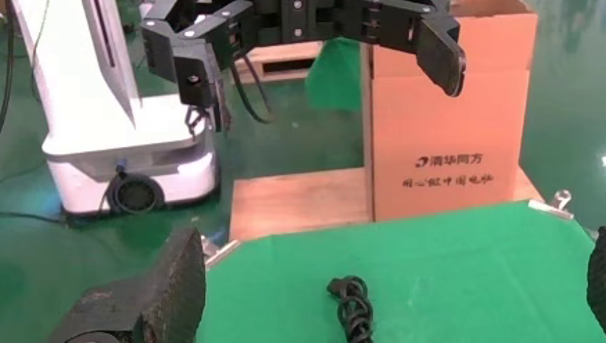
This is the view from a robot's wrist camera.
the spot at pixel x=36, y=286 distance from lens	200.4 cm.
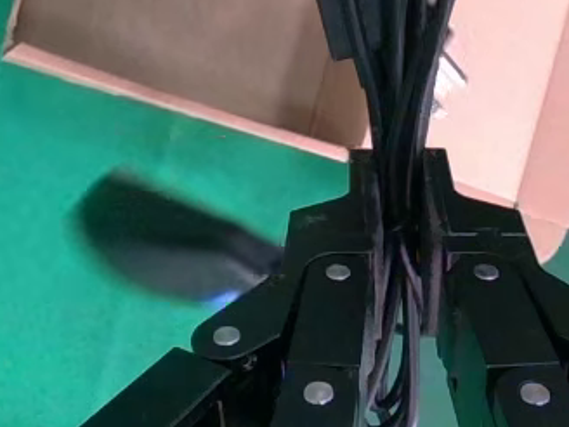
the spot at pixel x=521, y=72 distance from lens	50.3 cm.
